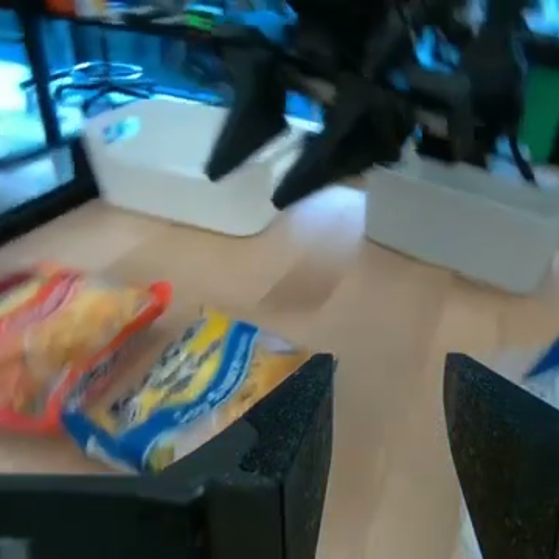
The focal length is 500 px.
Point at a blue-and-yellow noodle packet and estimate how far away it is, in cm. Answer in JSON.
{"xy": [171, 406], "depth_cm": 27.9}
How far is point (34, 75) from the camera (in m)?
2.714
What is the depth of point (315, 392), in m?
0.085
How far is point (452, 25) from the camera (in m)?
0.340
